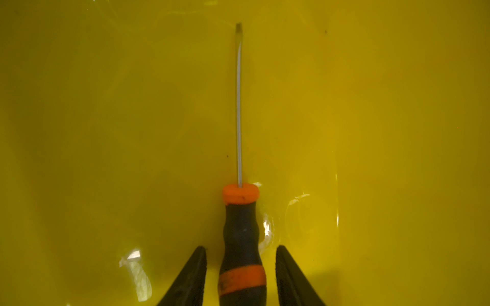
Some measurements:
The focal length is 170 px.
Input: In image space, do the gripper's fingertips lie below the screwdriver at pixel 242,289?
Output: no
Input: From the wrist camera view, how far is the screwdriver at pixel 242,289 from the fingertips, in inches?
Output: 0.6
